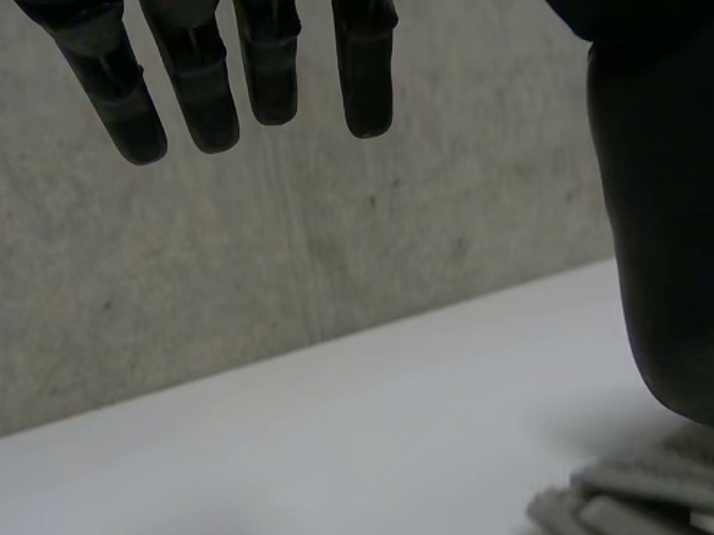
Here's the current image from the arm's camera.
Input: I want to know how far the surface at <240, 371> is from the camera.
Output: From the viewpoint of this photo, the surface at <240, 371> is 56.7 centimetres away.
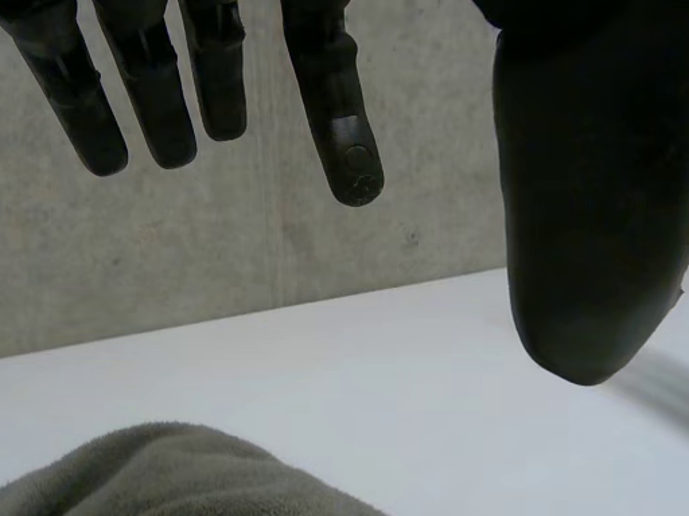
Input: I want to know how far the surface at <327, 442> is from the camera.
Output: From the viewpoint of this photo, the surface at <327, 442> is 46.7 centimetres away.
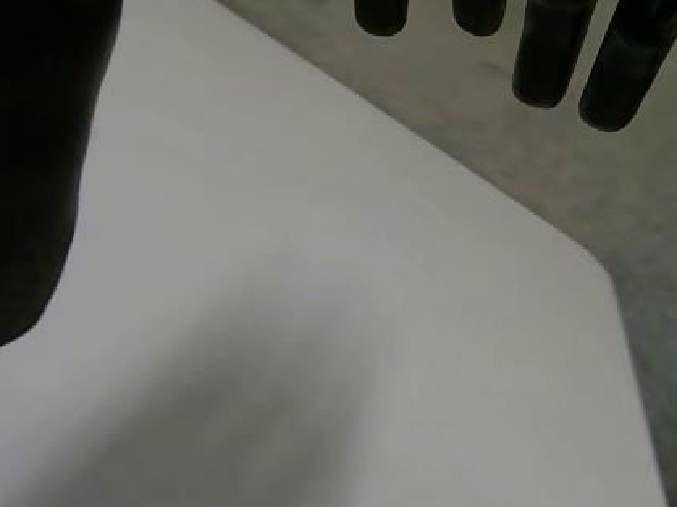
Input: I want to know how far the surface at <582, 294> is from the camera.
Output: From the viewpoint of this photo, the surface at <582, 294> is 63.1 centimetres away.
